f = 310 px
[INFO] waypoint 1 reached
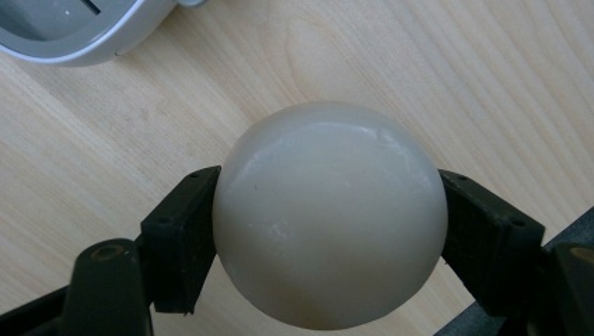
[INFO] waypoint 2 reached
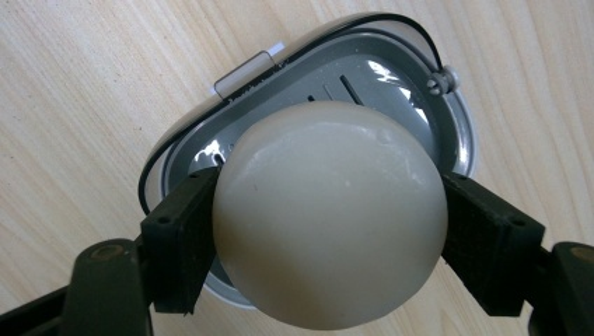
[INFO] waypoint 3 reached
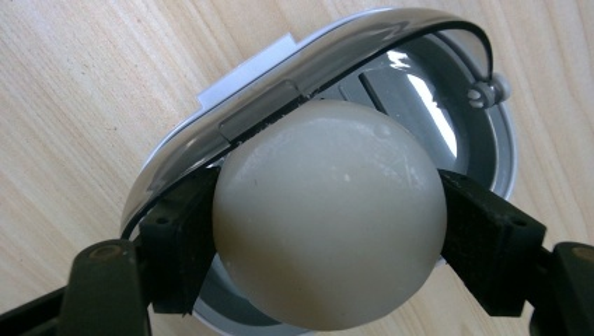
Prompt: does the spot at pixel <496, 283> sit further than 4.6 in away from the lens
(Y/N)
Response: N

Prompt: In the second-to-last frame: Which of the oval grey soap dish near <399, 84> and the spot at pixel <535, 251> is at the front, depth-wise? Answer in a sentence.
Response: From the camera's viewpoint, the closer of the oval grey soap dish near <399, 84> and the spot at pixel <535, 251> is the spot at pixel <535, 251>.

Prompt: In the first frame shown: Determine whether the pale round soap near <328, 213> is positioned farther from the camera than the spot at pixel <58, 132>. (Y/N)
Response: N

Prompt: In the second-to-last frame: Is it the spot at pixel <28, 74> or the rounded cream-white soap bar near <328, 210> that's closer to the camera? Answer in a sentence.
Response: Of the spot at pixel <28, 74> and the rounded cream-white soap bar near <328, 210>, the lower depth value goes to the rounded cream-white soap bar near <328, 210>.

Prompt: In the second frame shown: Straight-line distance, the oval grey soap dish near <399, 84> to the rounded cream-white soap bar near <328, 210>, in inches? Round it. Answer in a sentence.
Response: The segment joining the oval grey soap dish near <399, 84> and the rounded cream-white soap bar near <328, 210> has a length of 4 in.

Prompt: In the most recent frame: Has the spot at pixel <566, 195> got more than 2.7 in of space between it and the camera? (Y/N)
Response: Y

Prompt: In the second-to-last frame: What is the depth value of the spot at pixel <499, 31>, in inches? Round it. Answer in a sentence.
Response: The spot at pixel <499, 31> appears at a camera distance of 6 in.

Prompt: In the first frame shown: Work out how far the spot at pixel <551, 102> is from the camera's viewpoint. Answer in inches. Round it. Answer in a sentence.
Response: From the lens, the spot at pixel <551, 102> is about 7 in away.

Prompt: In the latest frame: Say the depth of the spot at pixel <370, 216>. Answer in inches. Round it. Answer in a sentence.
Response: In camera coordinates, the spot at pixel <370, 216> has a depth of 3 in.

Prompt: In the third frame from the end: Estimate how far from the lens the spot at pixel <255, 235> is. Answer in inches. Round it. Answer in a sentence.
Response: Measured from the camera, the spot at pixel <255, 235> is 3 in away.

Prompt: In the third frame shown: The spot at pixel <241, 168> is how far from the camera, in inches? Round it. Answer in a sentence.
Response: Measured from the camera, the spot at pixel <241, 168> is 3 in away.

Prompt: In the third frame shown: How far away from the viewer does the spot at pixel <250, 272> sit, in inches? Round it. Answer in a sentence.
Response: The image puts the spot at pixel <250, 272> at a depth of 3 in.

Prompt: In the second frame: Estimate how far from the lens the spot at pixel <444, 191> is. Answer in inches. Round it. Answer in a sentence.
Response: The spot at pixel <444, 191> has a depth from the camera of 3 in.

